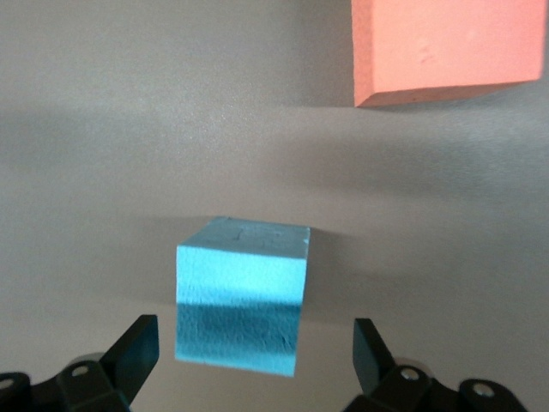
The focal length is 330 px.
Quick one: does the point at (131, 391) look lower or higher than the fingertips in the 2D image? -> Lower.
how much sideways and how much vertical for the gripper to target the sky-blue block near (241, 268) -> Left 0.005 m, then up 0.038 m.
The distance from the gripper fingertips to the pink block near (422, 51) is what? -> Approximately 0.145 m.
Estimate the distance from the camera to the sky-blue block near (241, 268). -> Approximately 0.146 m.
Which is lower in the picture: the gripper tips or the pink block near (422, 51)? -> The gripper tips.
